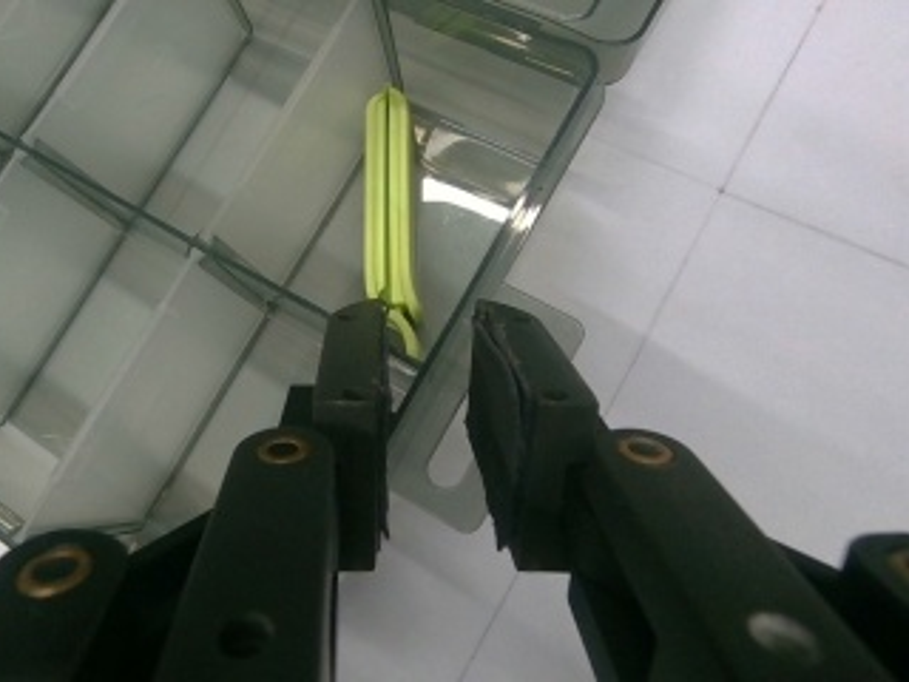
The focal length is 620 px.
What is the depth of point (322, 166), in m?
0.140
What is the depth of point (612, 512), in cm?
6.3
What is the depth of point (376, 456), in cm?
7.7
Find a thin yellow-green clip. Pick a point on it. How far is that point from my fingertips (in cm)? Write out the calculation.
Where the fingertips would meet: at (428, 376), depth ≈ 11.2 cm
Thin yellow-green clip: at (387, 117), depth ≈ 14.4 cm
Ahead = object depth − fingertip depth = 14.4 − 11.2 = 3.2 cm
Right of the fingertips ≈ -0.7 cm
Down from the fingertips ≈ -5.8 cm
Total distance = √(ahead² + right² + down²) = √(3.2² + (-0.7)² + (-5.8)²) = 6.7 cm
